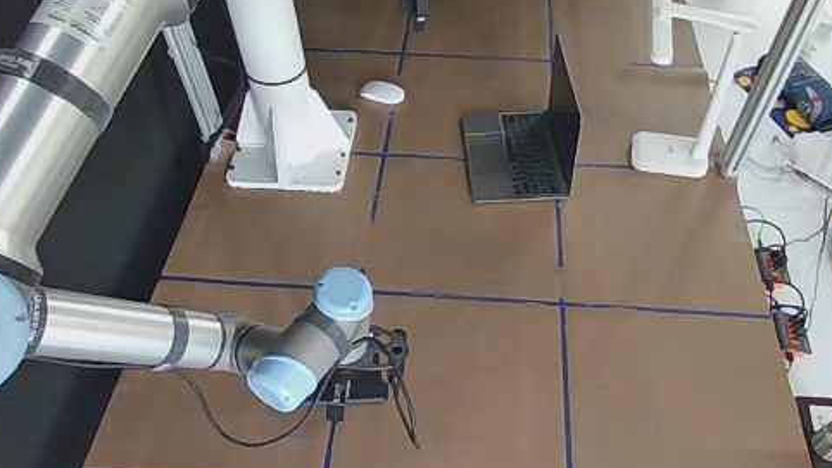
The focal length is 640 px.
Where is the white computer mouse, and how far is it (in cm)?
(371, 90), 158.6 cm
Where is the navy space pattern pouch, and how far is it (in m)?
(808, 101), 1.723 m
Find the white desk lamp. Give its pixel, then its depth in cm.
(653, 152), 145.2 cm
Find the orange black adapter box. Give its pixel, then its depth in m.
(774, 265), 1.379 m
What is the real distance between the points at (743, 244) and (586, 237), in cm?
32.3
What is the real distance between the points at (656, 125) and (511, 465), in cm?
96.1
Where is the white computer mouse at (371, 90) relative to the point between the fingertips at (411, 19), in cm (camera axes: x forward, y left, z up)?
18.6, 10.8, -9.0
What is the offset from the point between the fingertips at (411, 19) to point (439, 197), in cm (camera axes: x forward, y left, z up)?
0.3, -6.1, -39.0
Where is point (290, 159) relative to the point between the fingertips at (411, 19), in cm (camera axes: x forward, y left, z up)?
1.5, 26.9, -30.3
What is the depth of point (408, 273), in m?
1.28
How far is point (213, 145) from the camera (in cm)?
146.5
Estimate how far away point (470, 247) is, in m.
1.32
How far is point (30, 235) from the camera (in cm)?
52.0
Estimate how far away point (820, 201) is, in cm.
153.7
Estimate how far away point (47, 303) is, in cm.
66.0
